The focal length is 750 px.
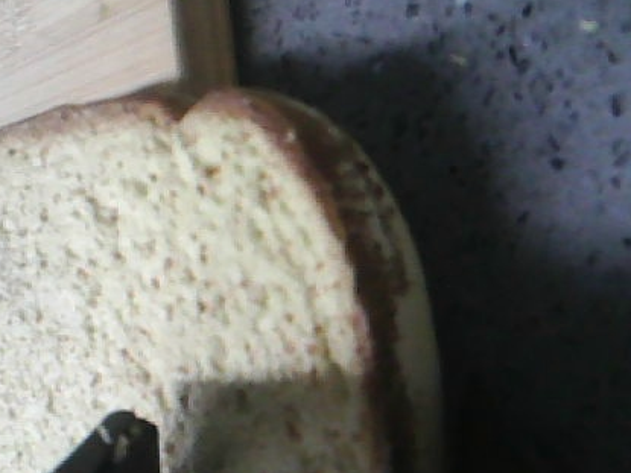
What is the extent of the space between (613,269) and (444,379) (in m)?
0.036

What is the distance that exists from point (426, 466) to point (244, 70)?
9.2cm

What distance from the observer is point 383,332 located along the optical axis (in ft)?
0.345

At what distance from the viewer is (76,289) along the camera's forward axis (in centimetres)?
14.7

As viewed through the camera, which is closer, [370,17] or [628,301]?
[628,301]

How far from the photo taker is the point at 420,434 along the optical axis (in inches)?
4.25

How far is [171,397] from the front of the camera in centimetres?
13.1

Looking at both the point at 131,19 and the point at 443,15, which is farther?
the point at 131,19

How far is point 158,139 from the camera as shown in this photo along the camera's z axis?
12.7cm

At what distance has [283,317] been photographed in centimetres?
11.3

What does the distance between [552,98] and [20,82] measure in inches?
5.31

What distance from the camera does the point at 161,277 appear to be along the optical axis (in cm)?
13.0

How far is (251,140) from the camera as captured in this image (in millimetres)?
114

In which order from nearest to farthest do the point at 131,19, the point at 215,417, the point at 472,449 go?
the point at 472,449, the point at 215,417, the point at 131,19

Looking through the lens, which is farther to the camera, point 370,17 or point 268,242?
point 370,17

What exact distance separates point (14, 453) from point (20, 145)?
0.072 meters

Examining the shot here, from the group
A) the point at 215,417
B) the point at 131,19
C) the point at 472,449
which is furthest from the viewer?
the point at 131,19

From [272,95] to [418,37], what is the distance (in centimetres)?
3.2

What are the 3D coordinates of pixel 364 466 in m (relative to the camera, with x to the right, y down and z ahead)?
(0.007, 0.033, 0.106)

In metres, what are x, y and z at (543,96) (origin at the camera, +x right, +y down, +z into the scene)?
(0.036, -0.022, 0.120)

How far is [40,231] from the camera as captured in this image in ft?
0.507

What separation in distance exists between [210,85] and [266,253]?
53mm

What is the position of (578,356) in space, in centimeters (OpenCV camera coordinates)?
(4.1, 1.9, 11.8)
